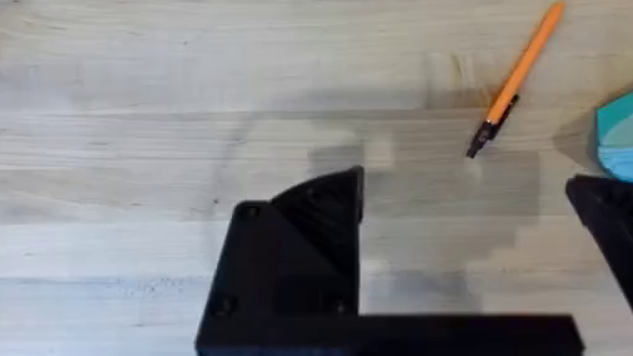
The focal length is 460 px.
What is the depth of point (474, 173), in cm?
38.4
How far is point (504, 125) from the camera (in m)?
0.38
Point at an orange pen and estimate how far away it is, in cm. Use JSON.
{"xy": [517, 75], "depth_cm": 37.3}
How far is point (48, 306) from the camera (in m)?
0.38
